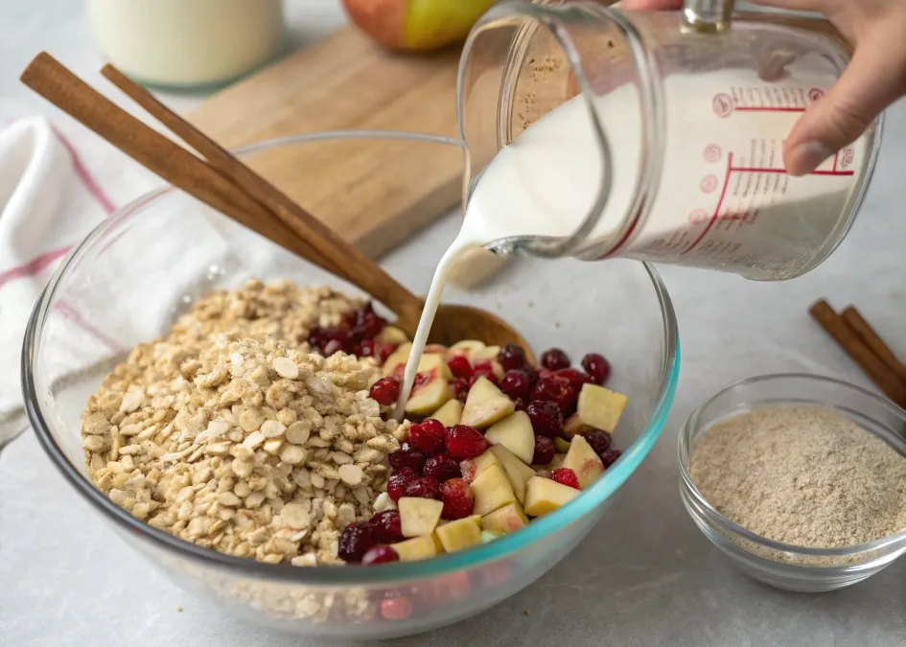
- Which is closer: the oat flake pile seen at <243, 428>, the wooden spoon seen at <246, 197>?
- The oat flake pile is closest.
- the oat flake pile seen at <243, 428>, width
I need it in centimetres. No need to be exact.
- About 12 cm across.
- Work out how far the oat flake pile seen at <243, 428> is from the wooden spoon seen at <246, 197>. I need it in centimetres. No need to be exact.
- About 13 cm.
